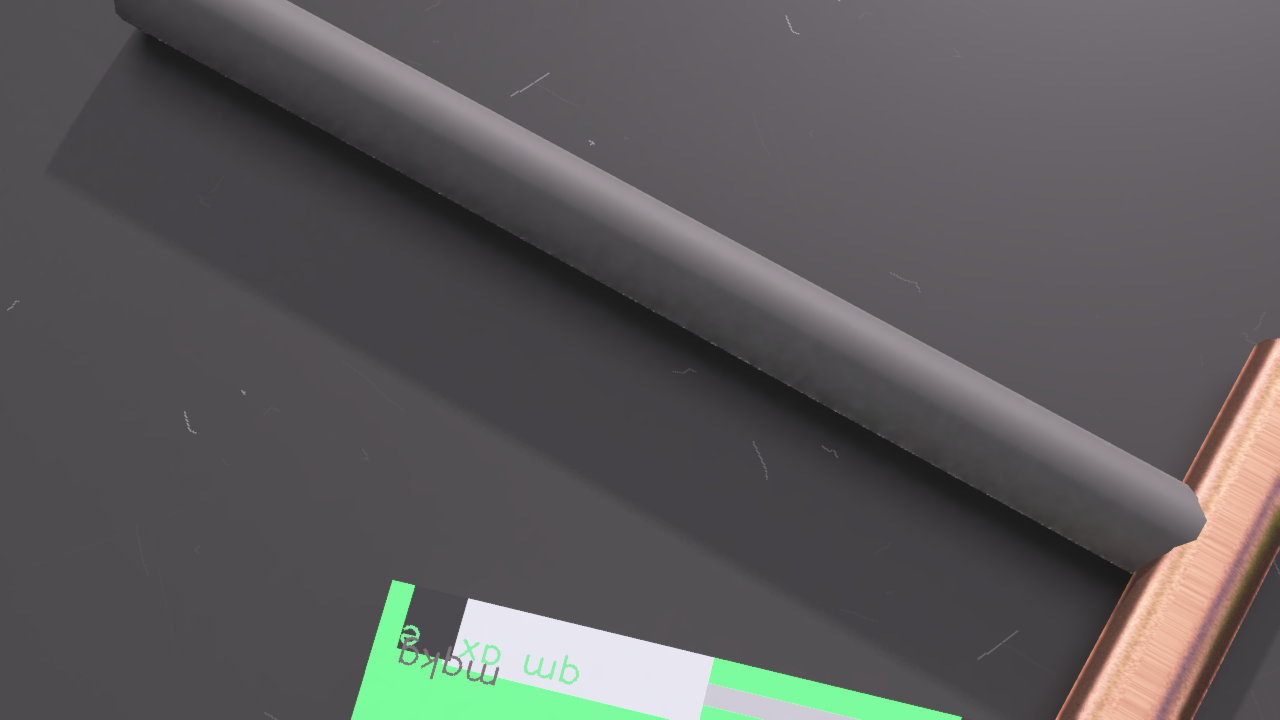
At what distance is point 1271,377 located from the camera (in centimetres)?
53.1

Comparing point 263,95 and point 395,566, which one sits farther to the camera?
point 263,95

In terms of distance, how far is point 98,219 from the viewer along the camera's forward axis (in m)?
0.572

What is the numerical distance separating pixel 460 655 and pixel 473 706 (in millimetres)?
12

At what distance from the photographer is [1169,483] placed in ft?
1.711

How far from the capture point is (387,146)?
1.834ft

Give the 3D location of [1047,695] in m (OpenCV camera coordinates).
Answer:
(0.096, 0.079, 0.526)

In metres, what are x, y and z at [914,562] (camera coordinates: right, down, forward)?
(0.066, 0.049, 0.538)

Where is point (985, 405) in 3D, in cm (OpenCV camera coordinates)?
(8.2, 1.1, 52.6)

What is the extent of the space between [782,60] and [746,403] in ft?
0.324

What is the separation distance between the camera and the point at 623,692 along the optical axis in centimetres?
50.9

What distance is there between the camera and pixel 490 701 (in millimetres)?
508

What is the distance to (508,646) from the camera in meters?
0.513

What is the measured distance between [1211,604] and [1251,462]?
0.036 metres

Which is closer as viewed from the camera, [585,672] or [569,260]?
[585,672]

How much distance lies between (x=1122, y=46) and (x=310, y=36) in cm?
21.4

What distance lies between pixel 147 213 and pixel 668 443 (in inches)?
5.82

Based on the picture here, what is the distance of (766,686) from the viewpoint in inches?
20.08

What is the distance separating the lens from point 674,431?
55.1 centimetres

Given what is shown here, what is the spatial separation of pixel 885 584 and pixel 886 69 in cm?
14.2
